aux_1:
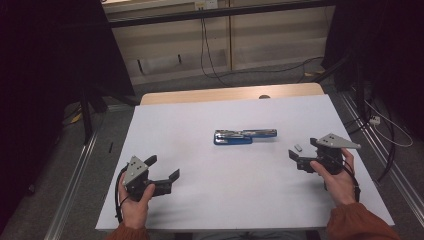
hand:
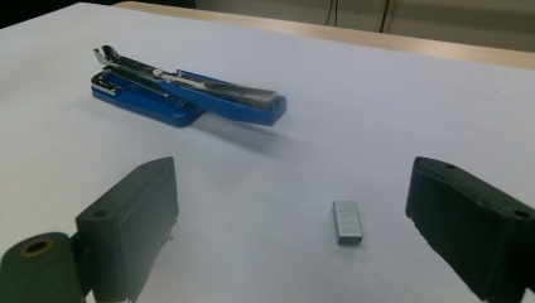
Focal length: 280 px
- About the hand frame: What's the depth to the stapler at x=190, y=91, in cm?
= 22.2
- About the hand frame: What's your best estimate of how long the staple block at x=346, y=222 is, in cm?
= 2.5
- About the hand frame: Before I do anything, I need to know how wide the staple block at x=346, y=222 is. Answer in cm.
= 1.3
